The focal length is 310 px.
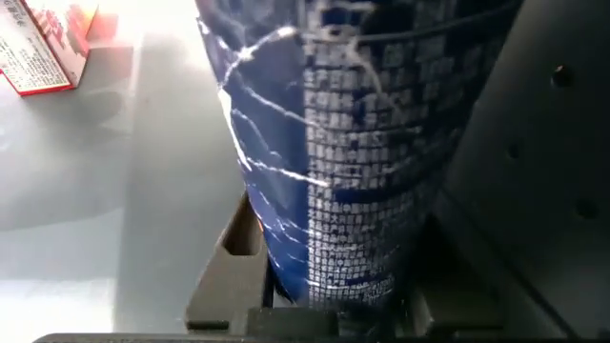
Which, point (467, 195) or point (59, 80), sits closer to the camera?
point (467, 195)

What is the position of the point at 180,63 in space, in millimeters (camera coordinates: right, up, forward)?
(-136, 120, 345)

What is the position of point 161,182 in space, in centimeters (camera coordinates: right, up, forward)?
(-10.2, -0.7, 22.6)

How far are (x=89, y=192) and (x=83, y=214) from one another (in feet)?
0.06

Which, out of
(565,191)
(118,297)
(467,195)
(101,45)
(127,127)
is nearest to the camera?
(565,191)

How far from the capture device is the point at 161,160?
0.24m

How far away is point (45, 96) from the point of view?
0.29m

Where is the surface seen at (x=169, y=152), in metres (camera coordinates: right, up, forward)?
(-0.106, 0.015, 0.247)

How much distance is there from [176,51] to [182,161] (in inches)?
7.41

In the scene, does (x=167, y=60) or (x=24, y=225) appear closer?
(x=24, y=225)

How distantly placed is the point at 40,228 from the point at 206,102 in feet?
0.52

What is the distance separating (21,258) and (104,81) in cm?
19.9

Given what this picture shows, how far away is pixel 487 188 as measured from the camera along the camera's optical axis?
112 millimetres

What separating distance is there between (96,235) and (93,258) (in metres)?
0.02

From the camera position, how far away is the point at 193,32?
15.76 inches

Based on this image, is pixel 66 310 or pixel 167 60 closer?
pixel 66 310

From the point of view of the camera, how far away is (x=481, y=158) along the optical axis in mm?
112

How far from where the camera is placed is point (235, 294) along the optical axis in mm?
75

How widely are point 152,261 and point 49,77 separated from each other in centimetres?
22.1

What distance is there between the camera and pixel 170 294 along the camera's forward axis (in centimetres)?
17.1

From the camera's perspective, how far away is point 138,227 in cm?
20.0

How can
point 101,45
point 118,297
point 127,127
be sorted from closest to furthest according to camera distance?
1. point 118,297
2. point 127,127
3. point 101,45

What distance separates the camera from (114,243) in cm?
19.1
